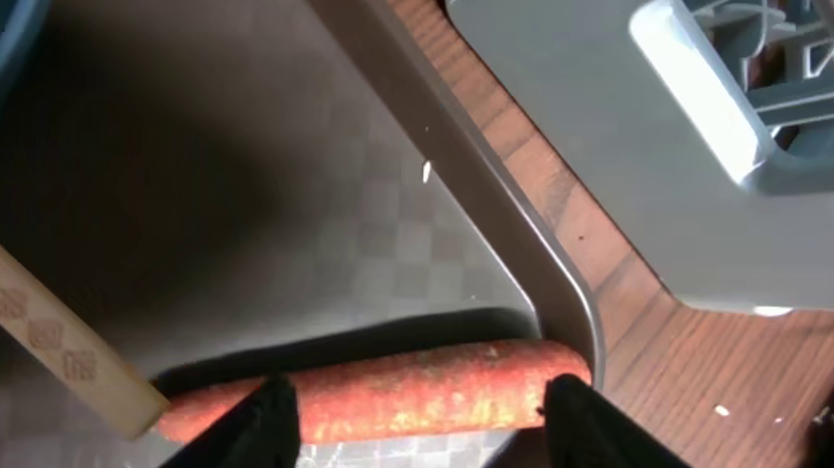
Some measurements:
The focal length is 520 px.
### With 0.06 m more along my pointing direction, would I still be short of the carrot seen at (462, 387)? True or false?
false

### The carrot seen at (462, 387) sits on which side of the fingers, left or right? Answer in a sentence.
I'm going with right.

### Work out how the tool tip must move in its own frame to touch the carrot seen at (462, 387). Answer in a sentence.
Move the gripper 0.014 m to the right, 0.036 m down and 0.041 m forward.

